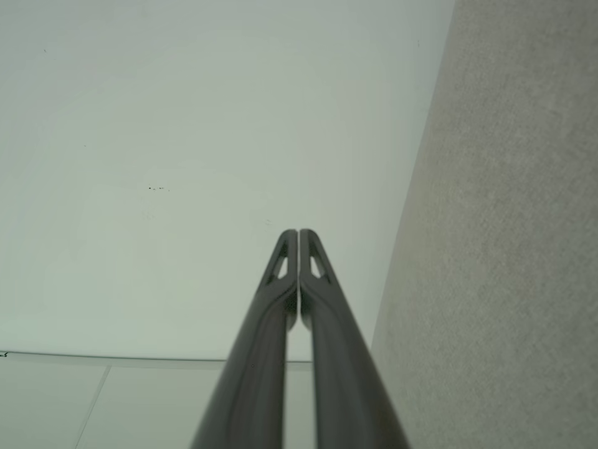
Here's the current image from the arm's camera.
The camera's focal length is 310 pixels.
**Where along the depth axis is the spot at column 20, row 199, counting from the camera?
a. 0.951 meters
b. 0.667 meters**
b.

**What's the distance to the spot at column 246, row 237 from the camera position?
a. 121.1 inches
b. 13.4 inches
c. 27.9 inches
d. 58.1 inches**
c.

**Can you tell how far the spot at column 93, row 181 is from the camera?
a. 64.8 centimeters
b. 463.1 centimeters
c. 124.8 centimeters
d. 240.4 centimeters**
a.

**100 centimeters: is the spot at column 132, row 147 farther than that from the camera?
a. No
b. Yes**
a.

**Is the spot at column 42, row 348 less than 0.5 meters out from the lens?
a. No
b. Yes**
a.

